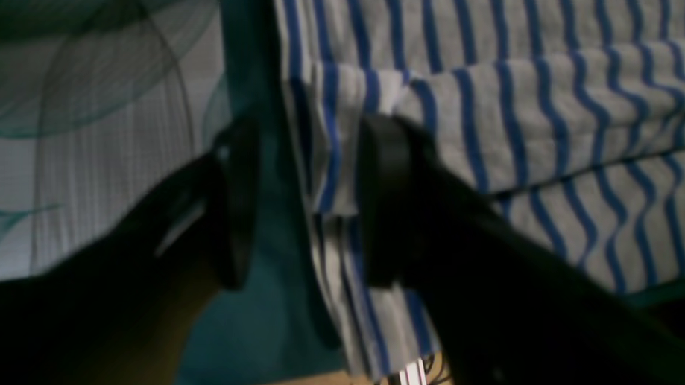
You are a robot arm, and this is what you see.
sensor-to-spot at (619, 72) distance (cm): 20.3
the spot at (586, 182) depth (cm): 20.6
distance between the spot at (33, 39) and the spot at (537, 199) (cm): 23.1
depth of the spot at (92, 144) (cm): 16.0
